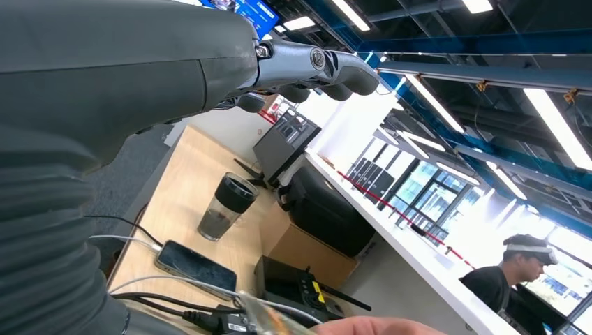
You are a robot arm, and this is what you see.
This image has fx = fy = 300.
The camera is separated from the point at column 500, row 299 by 1.4 m.
